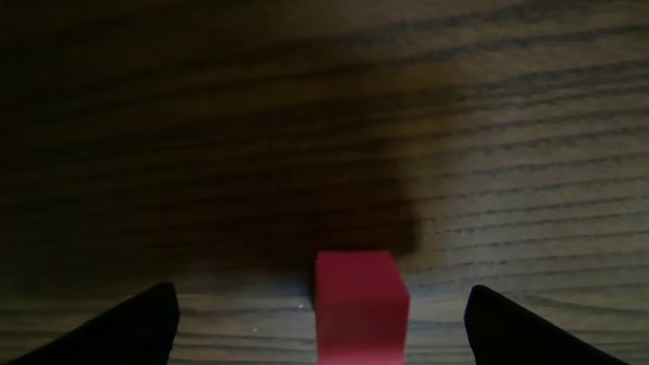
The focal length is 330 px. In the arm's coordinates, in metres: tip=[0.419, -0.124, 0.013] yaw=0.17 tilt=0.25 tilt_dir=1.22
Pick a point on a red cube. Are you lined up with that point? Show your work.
Red cube: at (360, 304)
Spot straight below the gripper: (318, 304)
Gap right in the picture ≈ 0.011 m
Gap up in the picture ≈ 0.004 m
Picture right, in the arm's axes = (cos(yaw), sin(yaw)) = (cos(0.17), sin(0.17)) = (0.986, 0.169)
Picture up, in the arm's axes = (-sin(yaw), cos(yaw)) = (-0.169, 0.986)
Move = gap right * picture right + gap up * picture up = 0.011 * (0.986, 0.169) + 0.004 * (-0.169, 0.986) = (0.010, 0.006) m
Goal = tip + move = (0.419, -0.124) + (0.010, 0.006) = (0.429, -0.118) m
Length of the move = sqrt(0.010^2 + 0.006^2) = 0.012 m
Lined up (within 0.02 m)? 0.012 < 0.02, so yes
